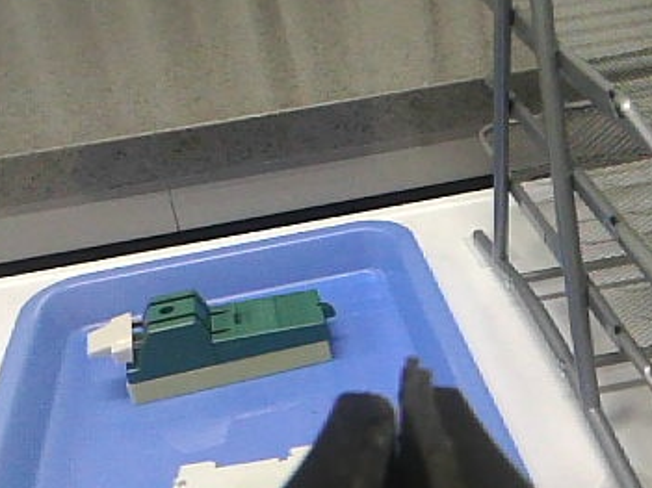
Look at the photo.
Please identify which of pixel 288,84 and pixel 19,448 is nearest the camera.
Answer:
pixel 19,448
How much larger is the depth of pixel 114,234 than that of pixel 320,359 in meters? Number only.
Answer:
0.175
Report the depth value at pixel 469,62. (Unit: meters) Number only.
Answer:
0.720
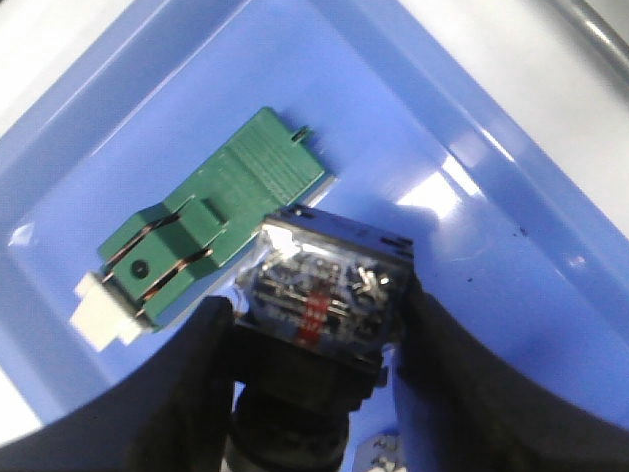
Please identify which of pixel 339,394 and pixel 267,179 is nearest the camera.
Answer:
pixel 339,394
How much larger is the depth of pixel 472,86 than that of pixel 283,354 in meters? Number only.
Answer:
0.106
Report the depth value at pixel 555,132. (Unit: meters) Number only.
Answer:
0.239
